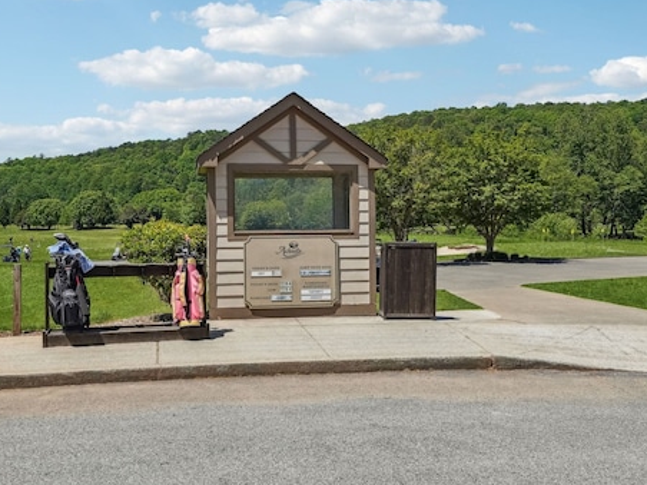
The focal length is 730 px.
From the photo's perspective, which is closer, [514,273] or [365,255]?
[365,255]

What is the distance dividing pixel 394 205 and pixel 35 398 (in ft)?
81.9

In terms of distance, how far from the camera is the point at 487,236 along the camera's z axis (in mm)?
35630

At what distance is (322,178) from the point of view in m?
12.3

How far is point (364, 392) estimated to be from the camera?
25.5ft

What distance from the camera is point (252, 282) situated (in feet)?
38.4

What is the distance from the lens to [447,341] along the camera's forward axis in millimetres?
10114

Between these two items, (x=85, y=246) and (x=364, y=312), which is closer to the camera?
(x=364, y=312)

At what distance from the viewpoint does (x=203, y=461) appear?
5492 millimetres

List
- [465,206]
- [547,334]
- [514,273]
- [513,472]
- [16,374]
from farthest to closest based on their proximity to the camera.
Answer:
[465,206], [514,273], [547,334], [16,374], [513,472]

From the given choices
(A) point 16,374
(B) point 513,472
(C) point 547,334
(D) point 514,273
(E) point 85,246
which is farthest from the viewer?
(E) point 85,246

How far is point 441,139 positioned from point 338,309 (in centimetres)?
2390

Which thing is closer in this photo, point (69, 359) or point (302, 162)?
point (69, 359)

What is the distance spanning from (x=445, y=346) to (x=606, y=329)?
11.5 feet

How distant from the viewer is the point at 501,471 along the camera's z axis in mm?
5418

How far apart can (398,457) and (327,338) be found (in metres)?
4.52

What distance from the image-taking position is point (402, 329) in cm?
1095

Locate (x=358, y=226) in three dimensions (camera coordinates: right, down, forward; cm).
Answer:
(58, -26, 1213)

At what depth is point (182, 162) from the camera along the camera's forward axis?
199ft

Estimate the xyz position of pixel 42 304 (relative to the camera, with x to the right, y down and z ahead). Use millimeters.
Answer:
(-6936, 1517, 17753)

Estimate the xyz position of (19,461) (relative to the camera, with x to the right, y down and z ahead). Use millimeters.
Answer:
(-2287, 1646, 5422)

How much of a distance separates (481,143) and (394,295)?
2569 centimetres

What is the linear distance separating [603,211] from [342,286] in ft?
245
